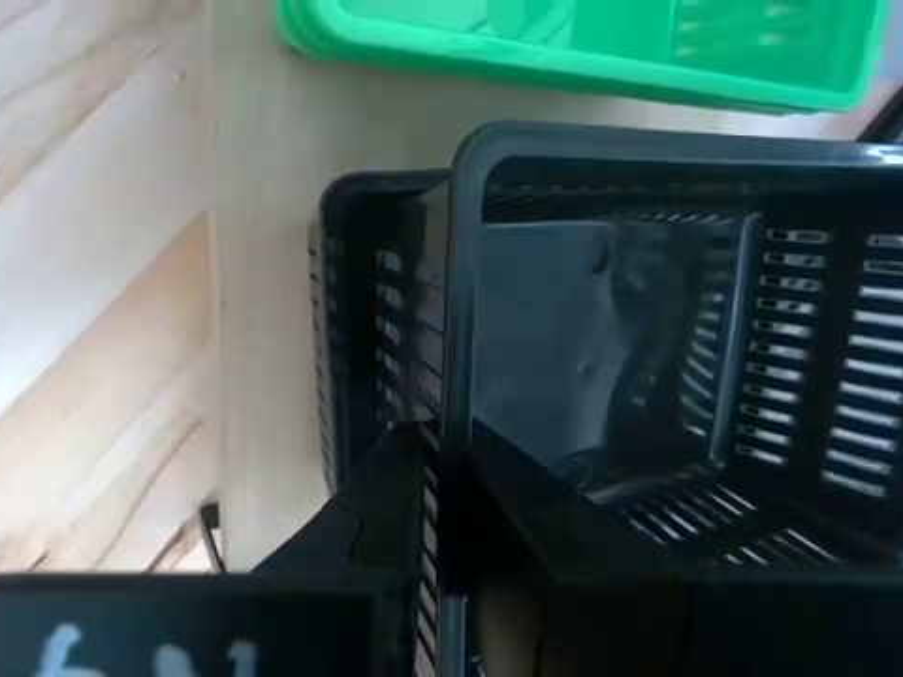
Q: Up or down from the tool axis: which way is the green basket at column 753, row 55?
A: up
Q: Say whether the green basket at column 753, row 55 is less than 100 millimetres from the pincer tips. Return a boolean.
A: false
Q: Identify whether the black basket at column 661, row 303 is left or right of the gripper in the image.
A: right
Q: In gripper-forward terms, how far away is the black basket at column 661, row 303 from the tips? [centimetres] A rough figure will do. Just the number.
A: 10
